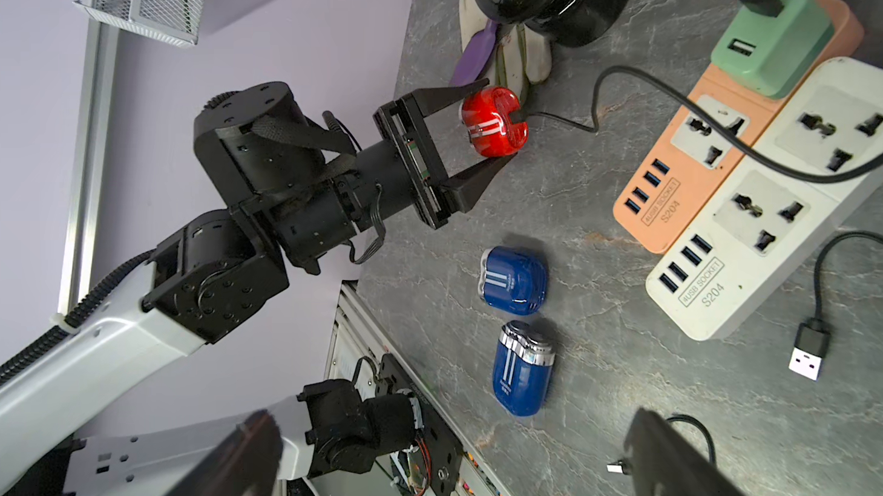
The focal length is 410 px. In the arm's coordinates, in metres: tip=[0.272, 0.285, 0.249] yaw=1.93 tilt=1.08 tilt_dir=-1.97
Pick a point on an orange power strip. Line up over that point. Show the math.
Orange power strip: pixel (683, 155)
Going straight down, the gripper lands at: (786, 352)
Offset right in the picture ≈ -0.032 m
Offset up in the picture ≈ 0.112 m
Picture right, in the arm's axes = (cos(yaw), sin(yaw)) = (cos(1.93), sin(1.93)) = (-0.352, 0.936)
Picture up, in the arm's axes = (-sin(yaw), cos(yaw)) = (-0.936, -0.352)
Move = offset right · picture right + offset up · picture up = -0.032 · (-0.352, 0.936) + 0.112 · (-0.936, -0.352) = (-0.094, -0.069) m
Target = tip + move = (0.272, 0.285) + (-0.094, -0.069) = (0.178, 0.216) m
Distance to move = √((-0.094)² + (-0.069)²) = 0.117 m
Lined up before the move (within 0.02 m)? 0.117 ≥ 0.02, so no
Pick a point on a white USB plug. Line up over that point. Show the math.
White USB plug: pixel (808, 355)
Going straight down, the gripper lands at: (786, 352)
Offset right in the picture ≈ 0.011 m
Offset up in the picture ≈ 0.000 m
Picture right, in the arm's axes = (cos(yaw), sin(yaw)) = (cos(1.93), sin(1.93)) = (-0.352, 0.936)
Picture up, in the arm's axes = (-sin(yaw), cos(yaw)) = (-0.936, -0.352)
Move = offset right · picture right + offset up · picture up = 0.011 · (-0.352, 0.936) + 0.000 · (-0.936, -0.352) = (-0.004, 0.010) m
Target = tip + move = (0.272, 0.285) + (-0.004, 0.010) = (0.268, 0.295) m
Distance to move = √((-0.004)² + 0.010²) = 0.011 m
Lined up before the move (within 0.02 m)? 0.011 < 0.02, so yes
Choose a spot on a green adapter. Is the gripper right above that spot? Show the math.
Green adapter: pixel (771, 41)
Going straight down, the gripper lands at: (786, 352)
Offset right in the picture ≈ 0.030 m, after correcting for the viewing angle (in raw pixels, the point is left of the landing spot)
Offset up in the picture ≈ 0.142 m
Picture right, in the arm's axes = (cos(yaw), sin(yaw)) = (cos(1.93), sin(1.93)) = (-0.352, 0.936)
Picture up, in the arm's axes = (-sin(yaw), cos(yaw)) = (-0.936, -0.352)
Move = offset right · picture right + offset up · picture up = 0.030 · (-0.352, 0.936) + 0.142 · (-0.936, -0.352) = (-0.143, -0.022) m
Target = tip + move = (0.272, 0.285) + (-0.143, -0.022) = (0.129, 0.263) m
Distance to move = √((-0.143)² + (-0.022)²) = 0.145 m
Lined up (within 0.02 m)? 0.145 ≥ 0.02, so no
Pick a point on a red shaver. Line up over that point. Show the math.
Red shaver: pixel (494, 127)
Going straight down, the gripper lands at: (786, 352)
Offset right in the picture ≈ -0.154 m
Offset up in the picture ≈ 0.154 m
Picture right, in the arm's axes = (cos(yaw), sin(yaw)) = (cos(1.93), sin(1.93)) = (-0.352, 0.936)
Picture up, in the arm's axes = (-sin(yaw), cos(yaw)) = (-0.936, -0.352)
Move = offset right · picture right + offset up · picture up = -0.154 · (-0.352, 0.936) + 0.154 · (-0.936, -0.352) = (-0.090, -0.198) m
Target = tip + move = (0.272, 0.285) + (-0.090, -0.198) = (0.182, 0.087) m
Distance to move = √((-0.090)² + (-0.198)²) = 0.217 m
Lined up before the move (within 0.02 m)? 0.217 ≥ 0.02, so no
